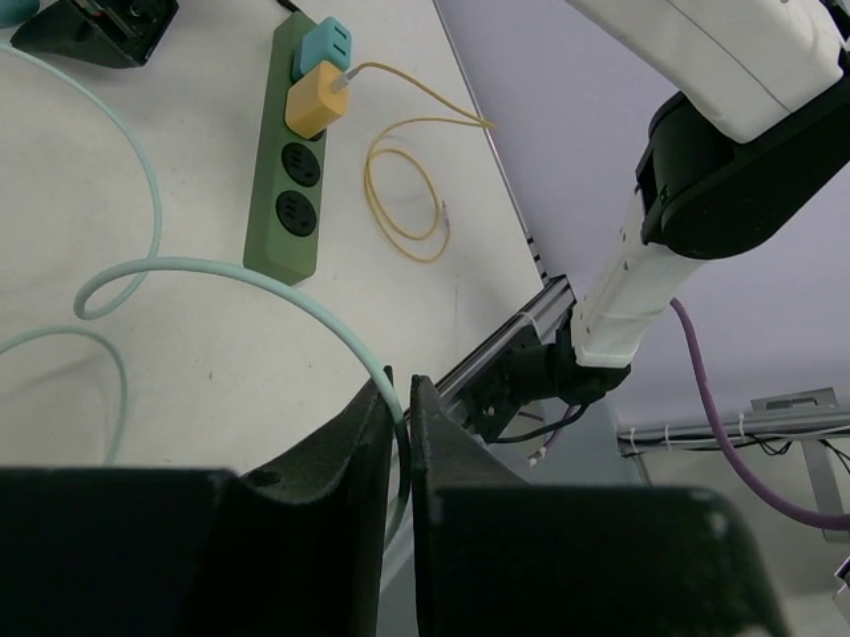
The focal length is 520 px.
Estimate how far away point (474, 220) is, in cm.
66.8
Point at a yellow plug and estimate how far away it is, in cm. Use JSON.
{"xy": [314, 106], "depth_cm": 38.7}
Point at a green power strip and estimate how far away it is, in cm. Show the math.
Position in the image: (282, 239)
Opposite edges: (258, 143), (324, 152)
Size in the image = √((324 - 258)² + (152 - 143)²) = 67 px
Physical size ≈ 5.3 cm
Depth = focal length × physical size / size in the image = 520 × 5.3 / 67 = 41.1 cm
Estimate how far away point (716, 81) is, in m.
0.249
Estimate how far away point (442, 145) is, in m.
0.648
